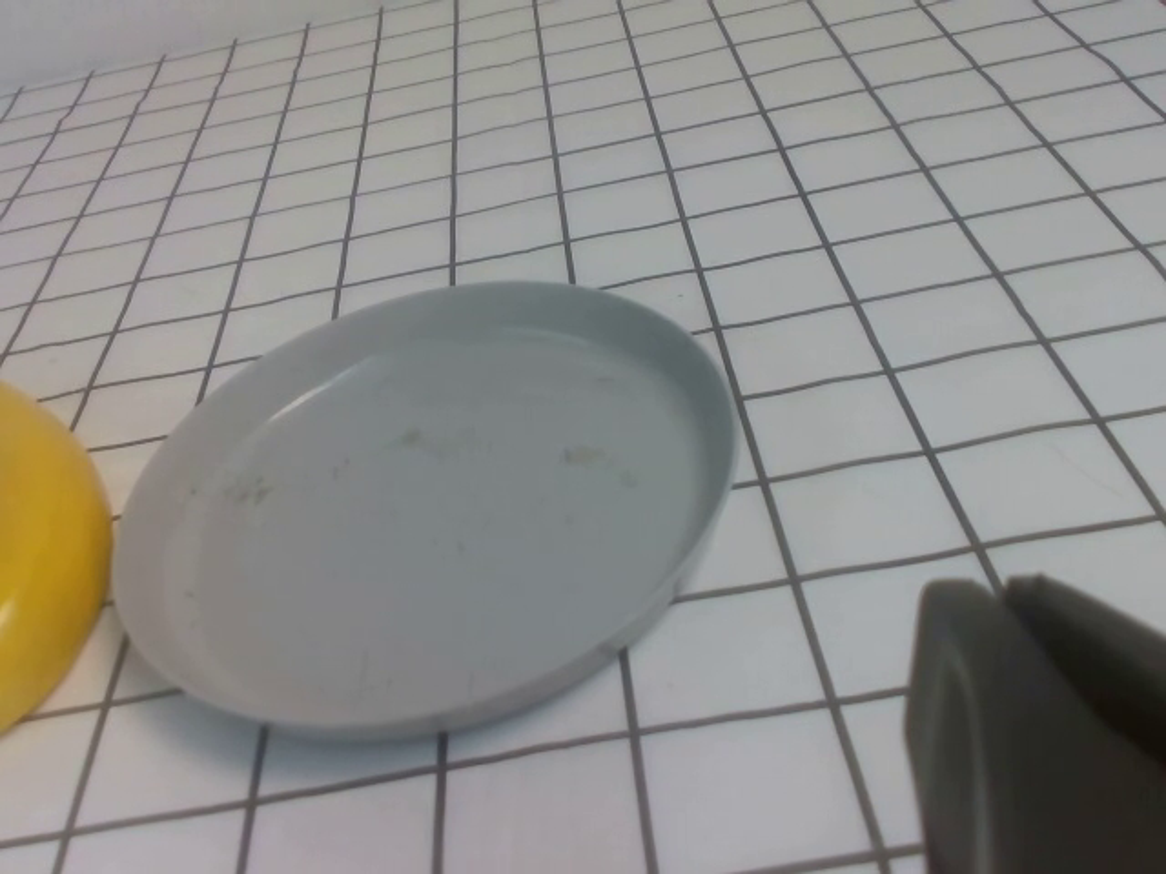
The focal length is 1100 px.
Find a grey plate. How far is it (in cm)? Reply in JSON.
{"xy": [427, 514], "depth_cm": 34.2}
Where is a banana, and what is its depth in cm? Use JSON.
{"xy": [55, 508], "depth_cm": 32.6}
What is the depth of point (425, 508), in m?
0.34
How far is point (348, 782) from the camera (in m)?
0.28
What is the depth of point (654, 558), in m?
0.31
